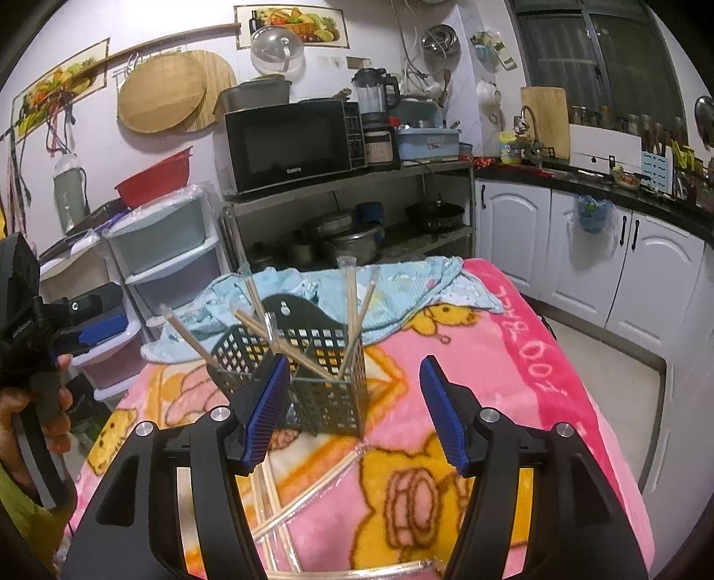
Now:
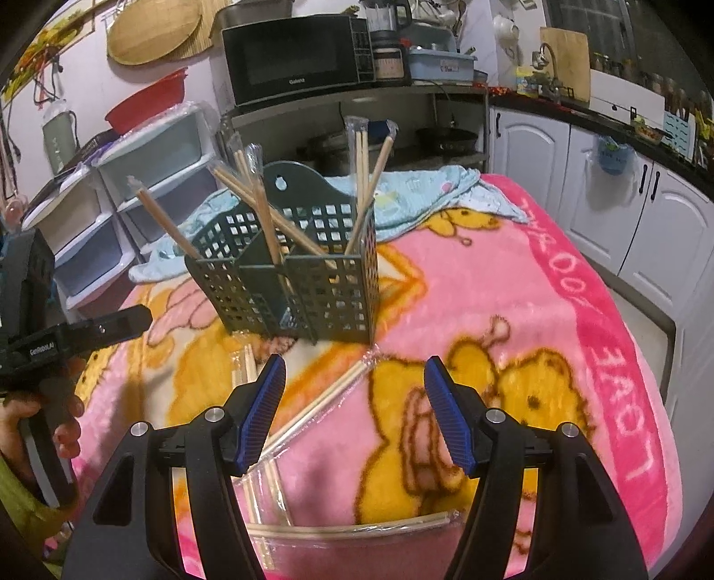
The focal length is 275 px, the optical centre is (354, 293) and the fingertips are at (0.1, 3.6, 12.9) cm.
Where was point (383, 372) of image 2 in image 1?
[370, 459]
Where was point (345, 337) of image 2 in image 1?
[340, 432]
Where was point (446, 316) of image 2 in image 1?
[423, 413]
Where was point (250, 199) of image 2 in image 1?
[261, 333]
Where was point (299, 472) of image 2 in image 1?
[306, 533]
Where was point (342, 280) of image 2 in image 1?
[336, 387]
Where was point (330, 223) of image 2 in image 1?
[326, 343]
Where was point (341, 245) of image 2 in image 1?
[335, 359]
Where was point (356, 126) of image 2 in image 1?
[346, 264]
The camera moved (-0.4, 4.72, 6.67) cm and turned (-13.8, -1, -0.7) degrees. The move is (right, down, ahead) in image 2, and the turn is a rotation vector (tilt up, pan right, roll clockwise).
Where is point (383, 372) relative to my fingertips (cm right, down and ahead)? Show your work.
In image 1: (370, 459)
Lens distortion: too large to triangulate
Depth by eye ~ 23.8 cm
Right of the camera ~ 2.6 cm
Down from the camera ~ 7.1 cm
Offset = (right, down, depth) - fingertips = (2.6, 7.1, 23.8) - (0.1, 3.6, 12.9) = (2.5, 3.5, 10.9) cm
Would the fingertips close on that exact spot? no
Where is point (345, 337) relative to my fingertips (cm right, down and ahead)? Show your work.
In image 1: (340, 432)
Lens distortion: too large to triangulate
Depth by eye ~ 26.5 cm
Right of the camera = (x - centre x) * depth / focal length = (345 - 354) * 26.5 / 275 = -0.9 cm
Down from the camera = (y - centre y) * depth / focal length = (337 - 293) * 26.5 / 275 = 4.2 cm
Offset = (right, down, depth) - fingertips = (-0.9, 4.2, 26.5) - (0.1, 3.6, 12.9) = (-1.0, 0.6, 13.6) cm
Would the fingertips close on that exact spot? no
